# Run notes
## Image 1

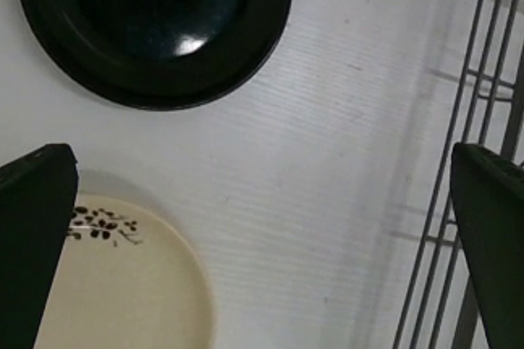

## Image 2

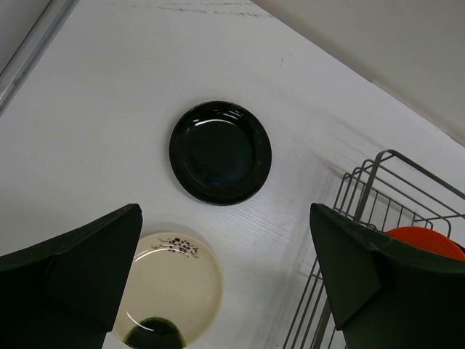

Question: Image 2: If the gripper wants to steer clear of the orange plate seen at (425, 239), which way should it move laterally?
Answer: Left.

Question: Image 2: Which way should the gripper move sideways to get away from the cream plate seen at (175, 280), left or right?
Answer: Right.

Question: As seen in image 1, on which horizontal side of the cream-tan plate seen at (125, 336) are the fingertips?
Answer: Right.

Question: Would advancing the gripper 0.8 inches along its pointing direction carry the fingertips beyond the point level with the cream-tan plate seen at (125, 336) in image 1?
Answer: No.

